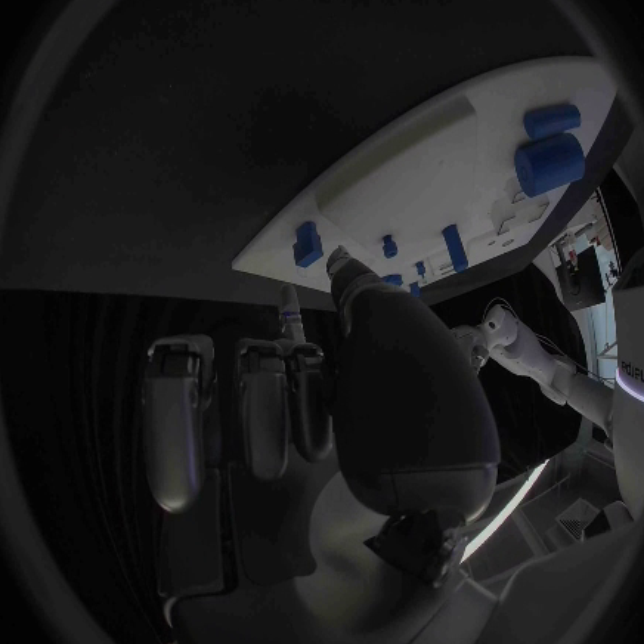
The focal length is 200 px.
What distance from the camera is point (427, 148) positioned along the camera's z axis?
85mm

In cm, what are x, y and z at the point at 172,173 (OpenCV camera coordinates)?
(-9.1, -7.1, 8.6)

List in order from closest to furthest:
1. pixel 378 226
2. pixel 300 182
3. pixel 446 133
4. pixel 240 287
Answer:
pixel 446 133
pixel 300 182
pixel 378 226
pixel 240 287

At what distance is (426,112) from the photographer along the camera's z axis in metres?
0.076

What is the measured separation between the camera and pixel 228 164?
3.81 inches

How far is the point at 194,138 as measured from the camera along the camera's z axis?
0.075 metres

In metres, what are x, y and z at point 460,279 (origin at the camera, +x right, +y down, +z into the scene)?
(0.380, -0.092, 0.461)

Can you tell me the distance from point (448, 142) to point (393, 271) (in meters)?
0.227

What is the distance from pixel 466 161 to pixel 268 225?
0.151 m

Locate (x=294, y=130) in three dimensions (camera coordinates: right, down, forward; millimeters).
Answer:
(-16, -84, 89)

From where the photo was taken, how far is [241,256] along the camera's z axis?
0.583 ft

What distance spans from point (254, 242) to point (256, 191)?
1.85 inches

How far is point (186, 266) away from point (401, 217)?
8.10 inches

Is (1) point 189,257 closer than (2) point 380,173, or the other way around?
(2) point 380,173

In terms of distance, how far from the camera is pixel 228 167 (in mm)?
99

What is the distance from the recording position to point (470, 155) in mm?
87

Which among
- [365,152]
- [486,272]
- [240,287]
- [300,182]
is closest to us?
[365,152]

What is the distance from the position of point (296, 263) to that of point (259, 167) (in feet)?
0.217

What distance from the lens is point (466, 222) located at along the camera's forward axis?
0.162 m

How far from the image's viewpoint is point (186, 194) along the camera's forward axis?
10.4cm

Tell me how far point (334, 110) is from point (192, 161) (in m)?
0.083

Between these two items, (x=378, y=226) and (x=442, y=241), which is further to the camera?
(x=442, y=241)

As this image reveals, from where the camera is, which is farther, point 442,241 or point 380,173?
point 442,241
